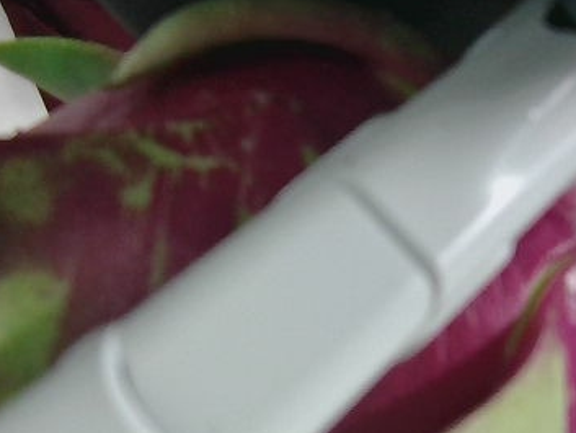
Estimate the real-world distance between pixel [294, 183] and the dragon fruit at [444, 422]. 0.029 meters
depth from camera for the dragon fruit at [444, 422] 0.076 meters
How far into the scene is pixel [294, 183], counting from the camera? 0.073 meters
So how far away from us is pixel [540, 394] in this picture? 0.078 meters
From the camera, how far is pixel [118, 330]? 0.066 meters
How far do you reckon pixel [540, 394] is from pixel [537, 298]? 0.010 meters
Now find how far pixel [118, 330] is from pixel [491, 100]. 0.041 meters
